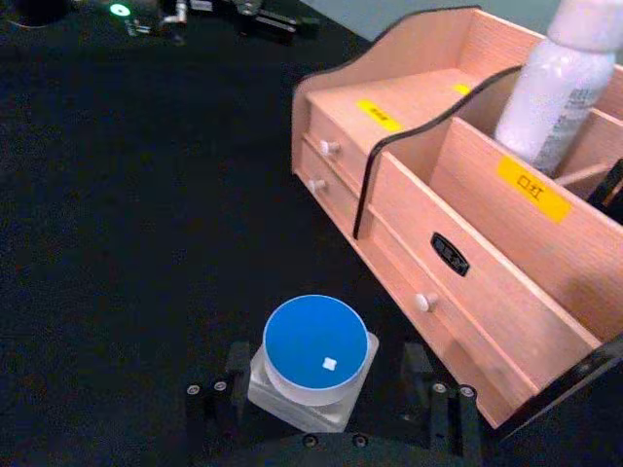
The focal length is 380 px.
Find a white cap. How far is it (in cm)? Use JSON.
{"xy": [585, 24], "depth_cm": 18.9}
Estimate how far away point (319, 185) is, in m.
0.334
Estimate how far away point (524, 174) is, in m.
0.227
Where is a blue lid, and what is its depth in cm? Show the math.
Pixel: (314, 335)
Edges: (264, 341), (367, 341)
Apparent size = 367 - 264 = 103 px
Real size ~ 5.2 cm
Distance = focal length * real size / apparent size = 380 * 5.2 / 103 = 19.2 cm
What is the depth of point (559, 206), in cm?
21.3
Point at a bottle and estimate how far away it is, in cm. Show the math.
Pixel: (566, 75)
Edges: (530, 55), (599, 95)
Apparent size = sqrt((599 - 530)**2 + (95 - 55)**2) = 80 px
Real size ~ 4.3 cm
Distance = focal length * real size / apparent size = 380 * 4.3 / 80 = 20.4 cm
